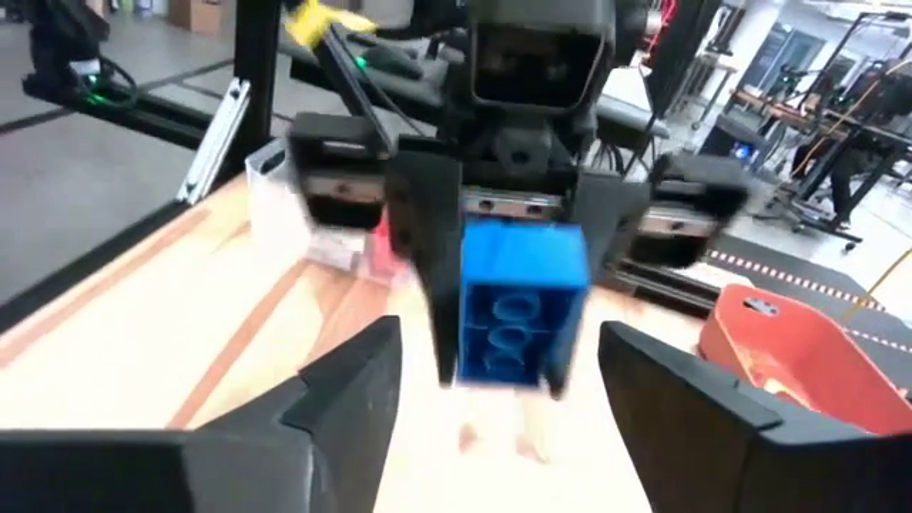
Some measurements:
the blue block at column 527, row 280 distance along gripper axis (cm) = 1.1
